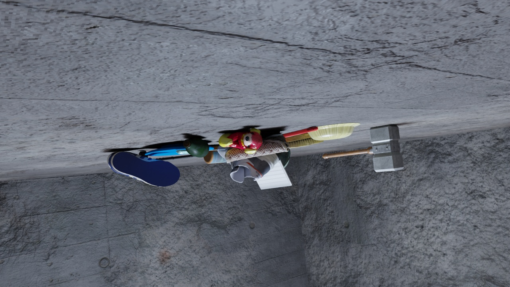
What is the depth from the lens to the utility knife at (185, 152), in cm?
114.0
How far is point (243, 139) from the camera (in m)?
0.956
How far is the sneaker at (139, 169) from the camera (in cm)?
122.6
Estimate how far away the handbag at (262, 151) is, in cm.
107.7
